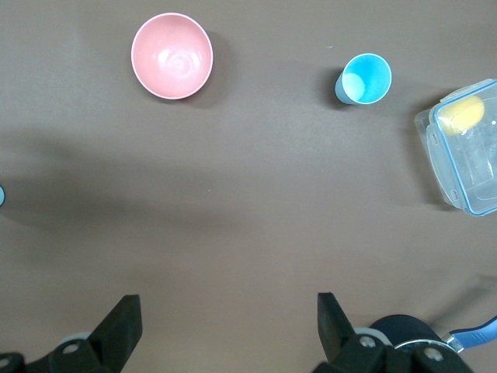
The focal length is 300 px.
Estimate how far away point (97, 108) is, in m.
0.556
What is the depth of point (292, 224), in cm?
58.6
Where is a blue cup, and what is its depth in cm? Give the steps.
Location: (365, 81)
Edge pixels: (363, 54), (363, 103)
Span in the image = 103 − 54 = 49 px
Real span ≈ 8.3 cm
Depth = focal length × real span ÷ span in the image = 300 × 8.3 ÷ 49 = 50.8 cm
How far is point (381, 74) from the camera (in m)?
0.493
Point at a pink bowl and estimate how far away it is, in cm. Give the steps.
Location: (172, 50)
Edge pixels: (131, 56), (213, 56)
Span in the image = 213 − 131 = 82 px
Real span ≈ 13.6 cm
Depth = focal length × real span ÷ span in the image = 300 × 13.6 ÷ 82 = 49.8 cm
